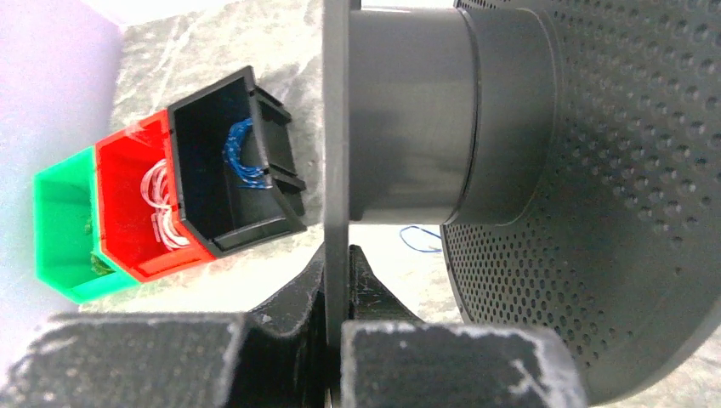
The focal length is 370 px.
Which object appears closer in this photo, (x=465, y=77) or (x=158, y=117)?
(x=465, y=77)

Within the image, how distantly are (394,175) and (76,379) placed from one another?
3.49 inches

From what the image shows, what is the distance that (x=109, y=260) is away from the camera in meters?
0.433

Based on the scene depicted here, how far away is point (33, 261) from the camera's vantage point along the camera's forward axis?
1.651 ft

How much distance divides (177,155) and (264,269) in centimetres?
16.3

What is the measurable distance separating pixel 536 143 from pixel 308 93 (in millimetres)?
383

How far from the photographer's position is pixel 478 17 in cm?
10.7

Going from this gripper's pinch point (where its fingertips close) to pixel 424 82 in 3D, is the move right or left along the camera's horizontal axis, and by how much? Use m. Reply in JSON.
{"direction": "right", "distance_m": 0.024}

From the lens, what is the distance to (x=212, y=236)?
0.417 metres

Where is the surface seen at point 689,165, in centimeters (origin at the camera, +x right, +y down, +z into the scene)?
(6.3, -0.8, 6.9)

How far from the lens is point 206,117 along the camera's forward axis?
0.439 meters

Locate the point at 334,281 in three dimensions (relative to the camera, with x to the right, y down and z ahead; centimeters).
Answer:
(-0.4, 1.3, 6.4)

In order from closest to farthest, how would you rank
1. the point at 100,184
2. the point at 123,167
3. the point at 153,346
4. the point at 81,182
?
the point at 153,346 → the point at 100,184 → the point at 123,167 → the point at 81,182

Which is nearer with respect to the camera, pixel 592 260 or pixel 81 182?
pixel 592 260

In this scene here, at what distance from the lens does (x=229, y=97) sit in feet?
1.369

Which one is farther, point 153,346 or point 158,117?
point 158,117

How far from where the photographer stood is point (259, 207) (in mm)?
451

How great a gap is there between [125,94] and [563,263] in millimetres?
670

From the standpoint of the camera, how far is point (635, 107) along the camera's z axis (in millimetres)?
80

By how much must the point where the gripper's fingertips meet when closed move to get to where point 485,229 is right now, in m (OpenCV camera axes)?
(0.057, -0.008, 0.000)

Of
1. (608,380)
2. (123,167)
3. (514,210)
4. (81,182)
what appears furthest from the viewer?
(81,182)

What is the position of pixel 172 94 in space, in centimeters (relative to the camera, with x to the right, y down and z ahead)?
(-27.8, -16.5, 54.0)

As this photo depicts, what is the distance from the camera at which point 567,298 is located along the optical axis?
0.332 feet

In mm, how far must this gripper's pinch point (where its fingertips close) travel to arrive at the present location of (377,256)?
244

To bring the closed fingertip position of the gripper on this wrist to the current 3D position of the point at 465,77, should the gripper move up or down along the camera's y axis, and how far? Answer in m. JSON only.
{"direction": "up", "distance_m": 0.053}

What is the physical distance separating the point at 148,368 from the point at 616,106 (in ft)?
0.335

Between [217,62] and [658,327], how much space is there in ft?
1.846
